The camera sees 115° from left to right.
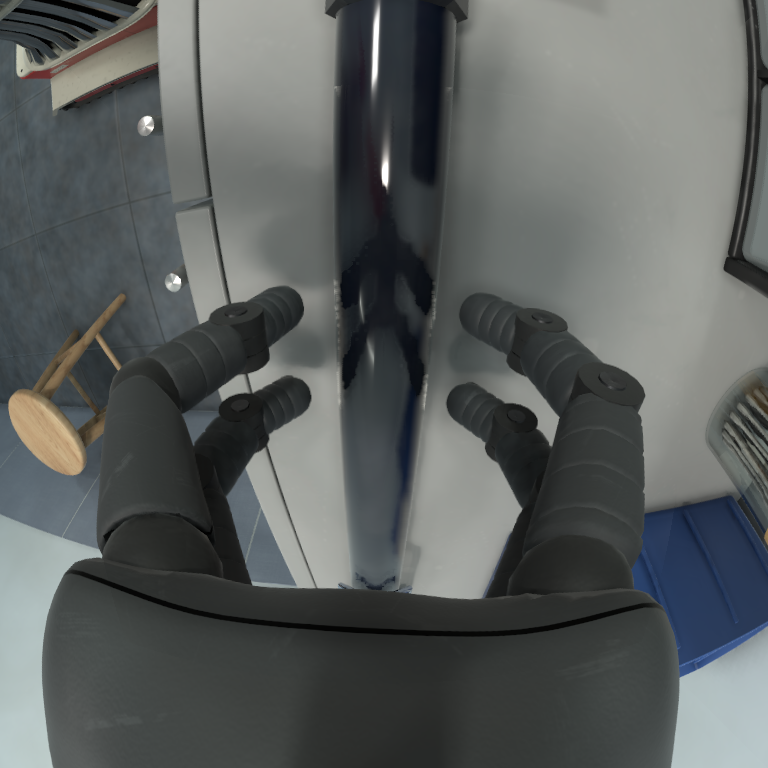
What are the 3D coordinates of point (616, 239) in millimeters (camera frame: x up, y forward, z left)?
(59, 129, -96)

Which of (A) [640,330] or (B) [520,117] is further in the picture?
(A) [640,330]

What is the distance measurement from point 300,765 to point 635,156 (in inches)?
7.16

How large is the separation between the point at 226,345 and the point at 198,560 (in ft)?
0.200

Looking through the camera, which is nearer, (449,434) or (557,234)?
(557,234)

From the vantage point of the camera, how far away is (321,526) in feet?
0.790

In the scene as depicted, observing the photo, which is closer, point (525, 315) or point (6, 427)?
point (525, 315)

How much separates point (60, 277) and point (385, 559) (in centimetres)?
139.8

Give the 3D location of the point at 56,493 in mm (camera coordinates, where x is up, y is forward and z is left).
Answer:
(-353, 875, 1057)

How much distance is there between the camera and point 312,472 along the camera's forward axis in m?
0.209

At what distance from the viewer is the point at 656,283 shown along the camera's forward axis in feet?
0.452

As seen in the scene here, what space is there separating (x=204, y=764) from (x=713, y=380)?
0.847ft

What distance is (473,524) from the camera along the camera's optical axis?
0.774 ft

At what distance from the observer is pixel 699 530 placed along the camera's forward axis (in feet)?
0.688

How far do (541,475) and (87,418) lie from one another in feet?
5.389

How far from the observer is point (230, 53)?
93mm

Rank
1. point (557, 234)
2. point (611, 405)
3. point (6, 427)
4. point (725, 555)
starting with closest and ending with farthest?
point (611, 405)
point (557, 234)
point (725, 555)
point (6, 427)

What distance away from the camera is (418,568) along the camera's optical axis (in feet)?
0.892

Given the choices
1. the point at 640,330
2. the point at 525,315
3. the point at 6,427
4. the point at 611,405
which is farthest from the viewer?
the point at 6,427

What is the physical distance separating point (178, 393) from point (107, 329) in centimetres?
132.7

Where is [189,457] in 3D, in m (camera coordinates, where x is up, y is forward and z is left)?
(-0.013, 0.061, 0.035)

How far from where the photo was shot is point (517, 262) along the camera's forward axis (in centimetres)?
13.9

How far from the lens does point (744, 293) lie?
13.4 cm
